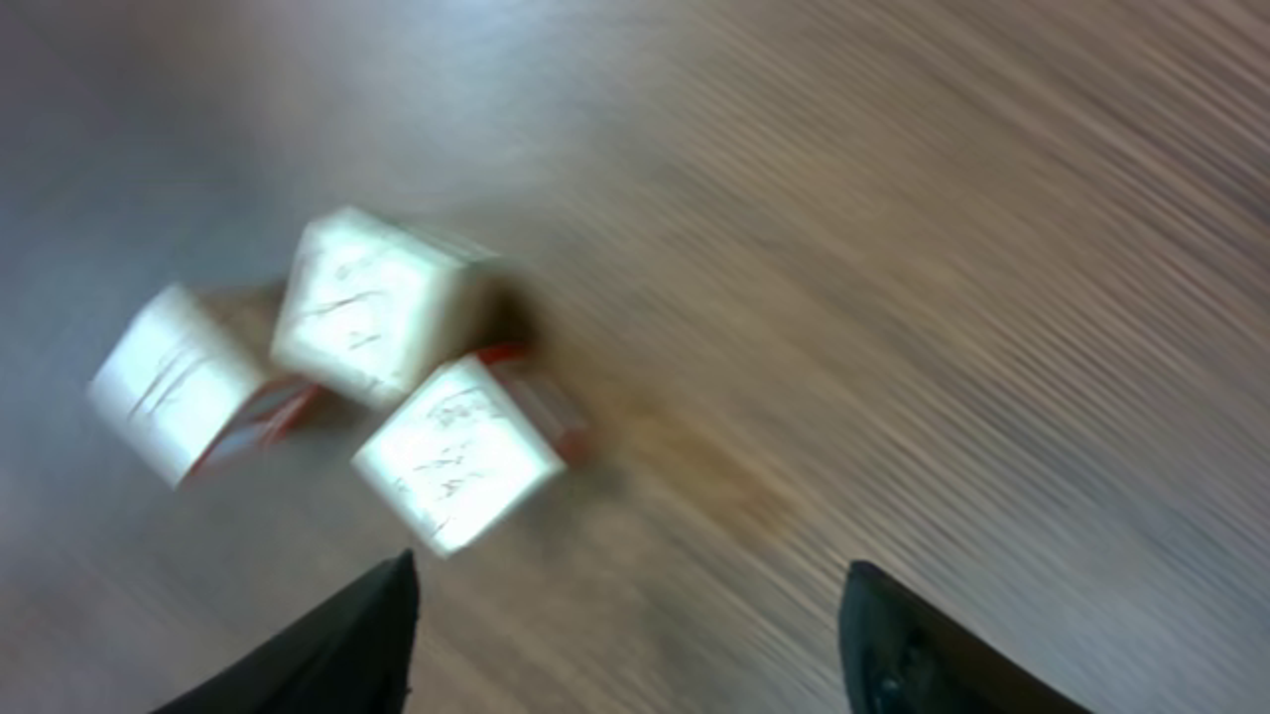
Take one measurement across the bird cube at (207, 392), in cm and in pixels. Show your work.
Physical size ≈ 3.9 cm
Opposite edges: (161, 293), (235, 453)
Apparent size = √((235 - 161)² + (453 - 293)²) = 176 px
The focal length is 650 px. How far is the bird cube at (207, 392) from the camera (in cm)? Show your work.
Distance from the camera = focal length · physical size / apparent size = 650 · 3.9 / 176 = 14.4 cm
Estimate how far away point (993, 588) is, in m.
0.143
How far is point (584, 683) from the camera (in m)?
0.164
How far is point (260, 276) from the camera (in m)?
0.163
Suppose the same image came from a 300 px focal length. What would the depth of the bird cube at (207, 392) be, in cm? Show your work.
Distance from the camera = focal length · physical size / apparent size = 300 · 3.9 / 176 = 6.6 cm
